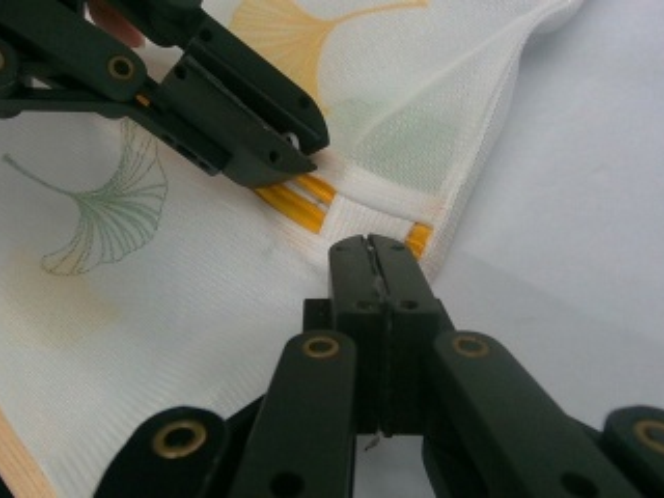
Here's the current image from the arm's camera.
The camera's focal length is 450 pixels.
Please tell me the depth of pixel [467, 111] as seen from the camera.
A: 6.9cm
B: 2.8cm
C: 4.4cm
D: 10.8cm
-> D
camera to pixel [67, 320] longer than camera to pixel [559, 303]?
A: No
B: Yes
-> B
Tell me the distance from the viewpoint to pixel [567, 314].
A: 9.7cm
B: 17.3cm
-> A
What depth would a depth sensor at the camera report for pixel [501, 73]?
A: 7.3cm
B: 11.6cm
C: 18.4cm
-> B
